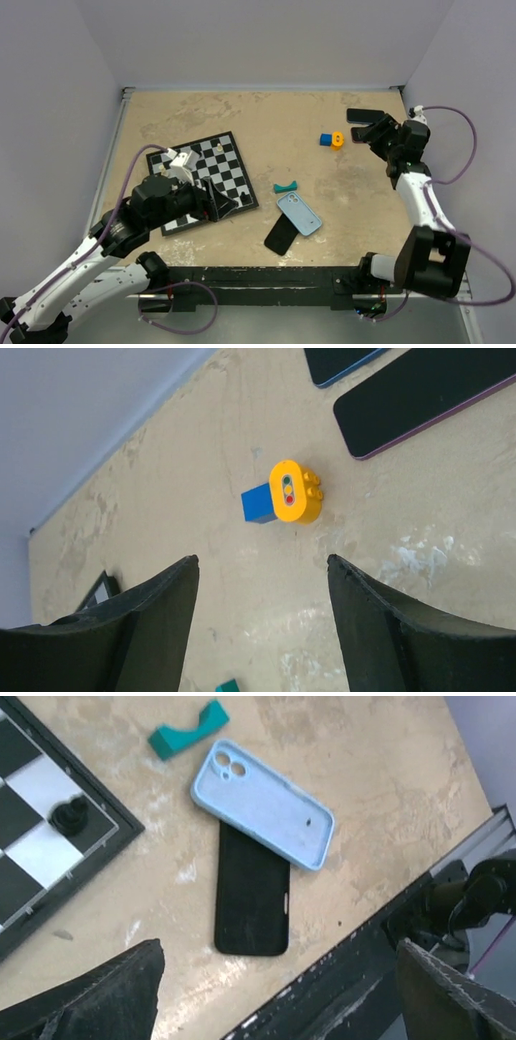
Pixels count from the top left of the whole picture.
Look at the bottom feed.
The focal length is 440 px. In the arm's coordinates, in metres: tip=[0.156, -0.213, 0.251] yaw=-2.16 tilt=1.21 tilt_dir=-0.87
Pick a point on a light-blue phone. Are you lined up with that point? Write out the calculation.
Light-blue phone: at (264, 804)
Spot straight below the gripper: (101, 978)
Gap right in the picture ≈ 0.130 m
Gap up in the picture ≈ 0.175 m
Picture right, in the arm's axes = (cos(yaw), sin(yaw)) = (cos(-2.16), sin(-2.16)) = (-0.556, -0.831)
Picture up, in the arm's axes = (-sin(yaw), cos(yaw)) = (0.831, -0.556)
Move = gap right × picture right + gap up × picture up = 0.130 × (-0.556, -0.831) + 0.175 × (0.831, -0.556) = (0.073, -0.205) m
New position = tip + move = (0.156, -0.213) + (0.073, -0.205) = (0.229, -0.418) m
Length of the move = √(0.073² + (-0.205)²) = 0.218 m
Lined up (within 0.02 m)? 0.218 ≥ 0.02, so no
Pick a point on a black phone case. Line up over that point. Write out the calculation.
Black phone case: at (251, 896)
Spot straight below the gripper: (101, 978)
Gap right in the picture ≈ 0.124 m
Gap up in the picture ≈ 0.082 m
Picture right, in the arm's axes = (cos(yaw), sin(yaw)) = (cos(-2.16), sin(-2.16)) = (-0.556, -0.831)
Picture up, in the arm's axes = (-sin(yaw), cos(yaw)) = (0.831, -0.556)
Move = gap right × picture right + gap up × picture up = 0.124 × (-0.556, -0.831) + 0.082 × (0.831, -0.556) = (-0.001, -0.149) m
New position = tip + move = (0.156, -0.213) + (-0.001, -0.149) = (0.155, -0.362) m
Length of the move = √((-0.001)² + (-0.149)²) = 0.149 m
Already lined up (within 0.02 m)? 0.149 ≥ 0.02, so no
